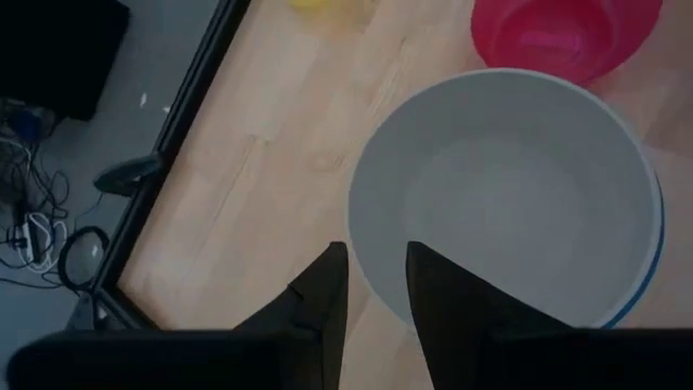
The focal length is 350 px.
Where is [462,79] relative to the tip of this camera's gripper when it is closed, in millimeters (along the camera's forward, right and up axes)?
(104, 59, 91)

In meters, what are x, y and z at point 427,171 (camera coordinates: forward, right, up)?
(0.245, 0.055, 0.019)

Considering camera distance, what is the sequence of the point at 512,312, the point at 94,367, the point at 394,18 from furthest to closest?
the point at 394,18, the point at 512,312, the point at 94,367

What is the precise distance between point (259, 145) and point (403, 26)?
0.197 meters

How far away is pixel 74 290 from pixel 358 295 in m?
1.722

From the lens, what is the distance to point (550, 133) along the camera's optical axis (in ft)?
0.700

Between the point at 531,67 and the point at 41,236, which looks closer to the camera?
the point at 531,67

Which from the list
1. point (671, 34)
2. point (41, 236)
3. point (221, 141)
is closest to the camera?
point (671, 34)

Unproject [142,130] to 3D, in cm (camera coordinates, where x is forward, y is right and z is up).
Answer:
(158.6, -94.2, 30.9)

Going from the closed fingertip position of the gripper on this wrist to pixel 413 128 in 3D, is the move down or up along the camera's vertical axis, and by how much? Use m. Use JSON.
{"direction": "up", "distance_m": 0.065}

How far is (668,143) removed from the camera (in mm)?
251

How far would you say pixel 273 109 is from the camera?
395 mm

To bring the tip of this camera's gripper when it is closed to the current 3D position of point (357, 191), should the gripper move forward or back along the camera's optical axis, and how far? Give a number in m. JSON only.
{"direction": "forward", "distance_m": 0.110}

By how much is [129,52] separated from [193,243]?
1.774m

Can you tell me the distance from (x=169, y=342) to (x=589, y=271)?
228 mm

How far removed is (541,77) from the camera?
196mm

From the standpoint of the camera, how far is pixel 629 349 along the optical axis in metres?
0.036

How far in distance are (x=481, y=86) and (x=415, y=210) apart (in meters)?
0.091

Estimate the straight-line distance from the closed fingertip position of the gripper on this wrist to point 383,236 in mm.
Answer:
123

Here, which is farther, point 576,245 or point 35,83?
point 35,83

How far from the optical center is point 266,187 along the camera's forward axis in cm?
38.2

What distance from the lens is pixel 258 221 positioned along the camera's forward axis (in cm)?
37.9

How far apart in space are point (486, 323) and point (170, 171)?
0.458 m

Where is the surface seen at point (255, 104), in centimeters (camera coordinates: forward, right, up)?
(40.6, -10.9, 10.9)

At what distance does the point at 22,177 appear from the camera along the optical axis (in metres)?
1.861

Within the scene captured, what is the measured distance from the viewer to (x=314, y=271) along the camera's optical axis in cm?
8.4

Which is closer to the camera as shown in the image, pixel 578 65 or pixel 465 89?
pixel 465 89
